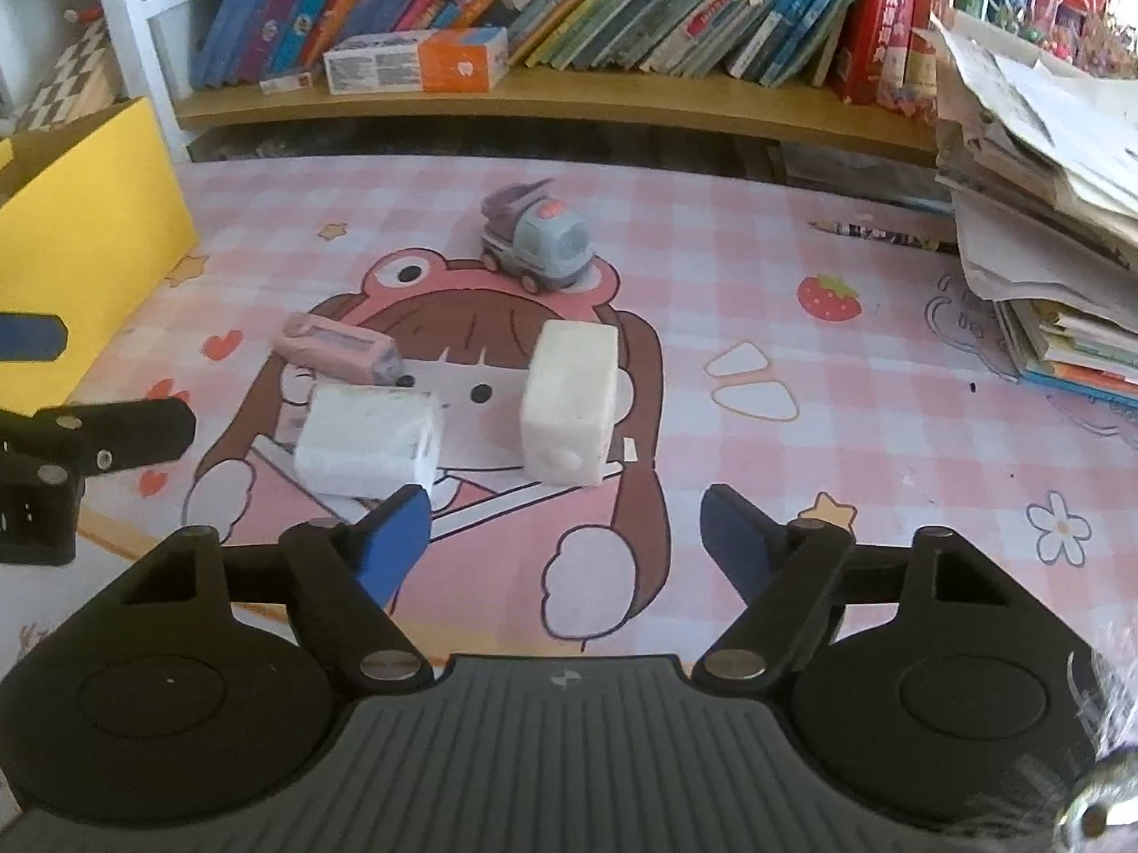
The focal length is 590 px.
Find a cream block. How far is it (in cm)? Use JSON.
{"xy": [570, 402], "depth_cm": 20.3}
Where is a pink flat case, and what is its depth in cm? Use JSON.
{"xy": [338, 347], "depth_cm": 26.2}
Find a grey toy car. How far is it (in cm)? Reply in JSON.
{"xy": [538, 245], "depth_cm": 28.7}
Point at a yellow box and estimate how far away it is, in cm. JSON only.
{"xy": [71, 241], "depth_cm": 24.8}
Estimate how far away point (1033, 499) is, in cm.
20.1
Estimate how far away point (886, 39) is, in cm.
35.9
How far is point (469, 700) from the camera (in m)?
0.051
